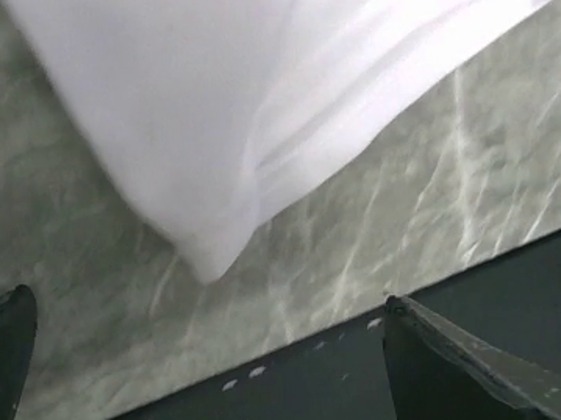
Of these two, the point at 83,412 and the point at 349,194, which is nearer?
the point at 83,412

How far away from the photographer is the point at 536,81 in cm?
24.7

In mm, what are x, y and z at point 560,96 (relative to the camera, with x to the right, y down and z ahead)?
(113, -46, 260)

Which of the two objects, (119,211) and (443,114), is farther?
(443,114)

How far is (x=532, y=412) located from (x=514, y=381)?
1.3cm

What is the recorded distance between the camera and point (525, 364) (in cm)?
10.3

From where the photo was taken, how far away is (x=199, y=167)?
0.17 metres

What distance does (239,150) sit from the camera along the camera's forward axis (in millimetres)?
172

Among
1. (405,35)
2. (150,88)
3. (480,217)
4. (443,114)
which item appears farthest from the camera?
(480,217)

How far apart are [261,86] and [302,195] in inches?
1.49

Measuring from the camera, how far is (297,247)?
197 mm

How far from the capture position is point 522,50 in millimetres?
235

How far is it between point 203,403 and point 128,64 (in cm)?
10.8

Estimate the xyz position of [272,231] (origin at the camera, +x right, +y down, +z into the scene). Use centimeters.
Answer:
(-0.3, 0.7, 18.9)

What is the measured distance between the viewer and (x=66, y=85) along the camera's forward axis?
137mm

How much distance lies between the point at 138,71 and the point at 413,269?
0.446 ft

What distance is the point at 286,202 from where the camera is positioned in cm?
18.7

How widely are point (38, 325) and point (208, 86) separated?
0.247ft

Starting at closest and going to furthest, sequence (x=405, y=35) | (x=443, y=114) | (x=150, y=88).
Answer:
(x=150, y=88)
(x=405, y=35)
(x=443, y=114)

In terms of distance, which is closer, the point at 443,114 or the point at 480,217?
the point at 443,114

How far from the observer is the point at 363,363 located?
0.23 metres

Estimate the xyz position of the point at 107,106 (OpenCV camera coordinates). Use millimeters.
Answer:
(-42, -25, 144)

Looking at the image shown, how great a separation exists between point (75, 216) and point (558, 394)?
11.1 cm
